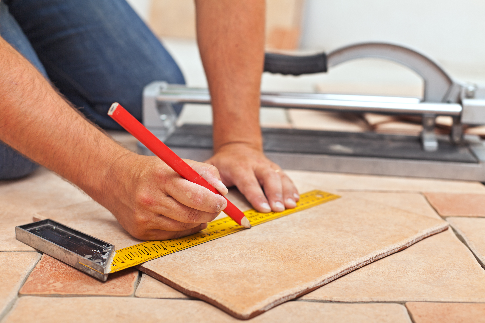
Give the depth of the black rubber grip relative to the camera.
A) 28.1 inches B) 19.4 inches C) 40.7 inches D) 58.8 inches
C) 40.7 inches
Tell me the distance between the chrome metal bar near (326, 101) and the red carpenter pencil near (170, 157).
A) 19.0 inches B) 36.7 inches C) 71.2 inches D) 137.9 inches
A) 19.0 inches
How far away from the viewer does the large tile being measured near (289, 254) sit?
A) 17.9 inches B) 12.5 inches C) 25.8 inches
C) 25.8 inches
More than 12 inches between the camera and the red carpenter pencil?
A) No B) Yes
B) Yes
